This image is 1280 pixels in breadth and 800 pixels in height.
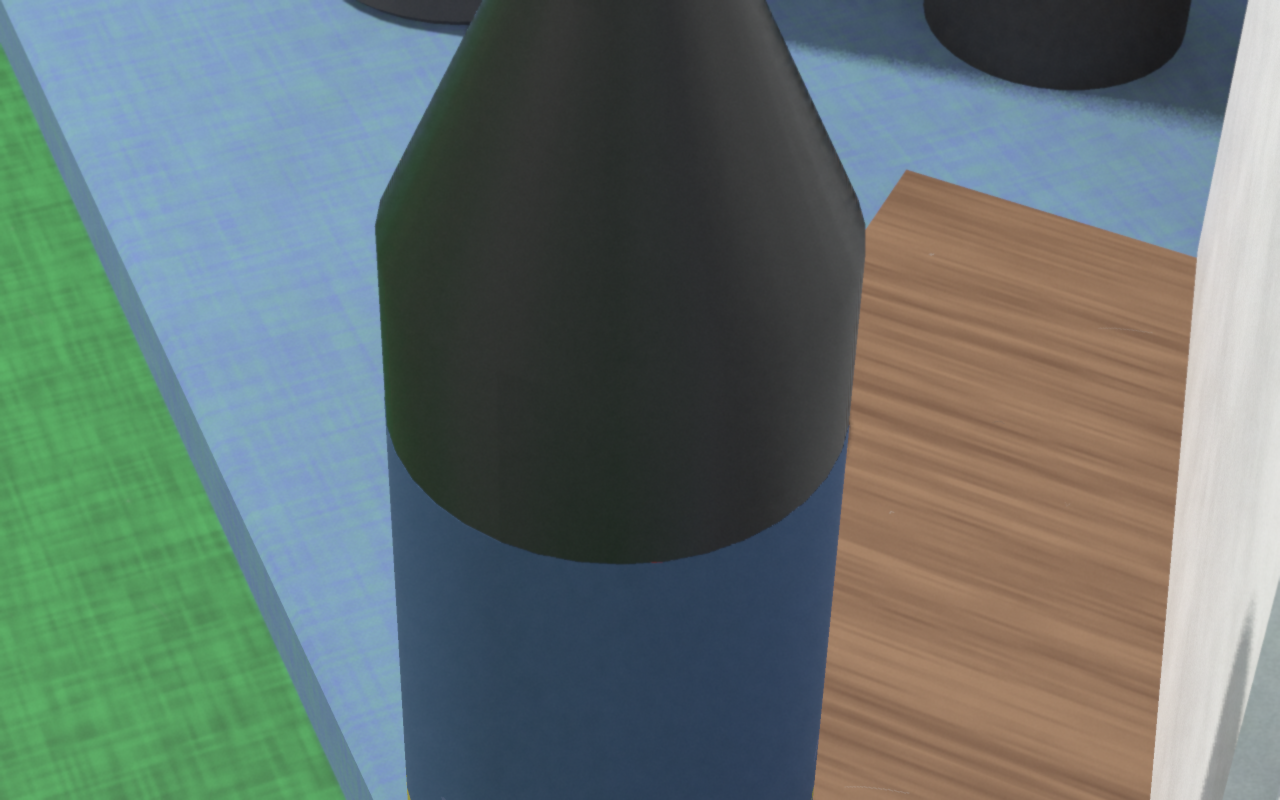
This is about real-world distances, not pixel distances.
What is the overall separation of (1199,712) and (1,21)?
0.459 m

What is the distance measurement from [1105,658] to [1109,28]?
0.716ft

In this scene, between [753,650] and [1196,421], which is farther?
[1196,421]

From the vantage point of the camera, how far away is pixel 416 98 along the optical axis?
76.4 centimetres

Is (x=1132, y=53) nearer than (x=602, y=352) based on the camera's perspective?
No

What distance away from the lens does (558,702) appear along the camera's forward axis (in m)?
0.447

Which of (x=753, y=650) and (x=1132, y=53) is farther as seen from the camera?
(x=1132, y=53)

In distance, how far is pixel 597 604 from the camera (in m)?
0.430

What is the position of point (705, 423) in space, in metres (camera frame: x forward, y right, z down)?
(0.407, 0.010, 0.003)

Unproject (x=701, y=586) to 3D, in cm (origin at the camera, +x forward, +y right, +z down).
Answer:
(43.0, 1.0, 2.9)

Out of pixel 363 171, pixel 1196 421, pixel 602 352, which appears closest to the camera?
pixel 602 352

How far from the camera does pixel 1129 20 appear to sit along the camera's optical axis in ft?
2.493

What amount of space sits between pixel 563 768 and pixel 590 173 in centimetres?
11.6

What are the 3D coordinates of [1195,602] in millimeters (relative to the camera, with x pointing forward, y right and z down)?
(542, 109, 40)

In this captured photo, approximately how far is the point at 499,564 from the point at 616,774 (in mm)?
49

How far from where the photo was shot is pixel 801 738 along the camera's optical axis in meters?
0.481

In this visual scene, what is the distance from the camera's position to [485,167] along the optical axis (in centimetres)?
39.6

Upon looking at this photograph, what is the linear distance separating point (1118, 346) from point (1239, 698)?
0.275m

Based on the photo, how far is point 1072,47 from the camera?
0.763 m

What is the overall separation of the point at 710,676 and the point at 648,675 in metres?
0.011

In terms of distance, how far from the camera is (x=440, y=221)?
40.4cm

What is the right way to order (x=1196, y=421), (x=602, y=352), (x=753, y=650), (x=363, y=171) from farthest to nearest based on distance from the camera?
(x=363, y=171) > (x=1196, y=421) > (x=753, y=650) > (x=602, y=352)

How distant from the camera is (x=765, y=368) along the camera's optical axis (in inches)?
15.95
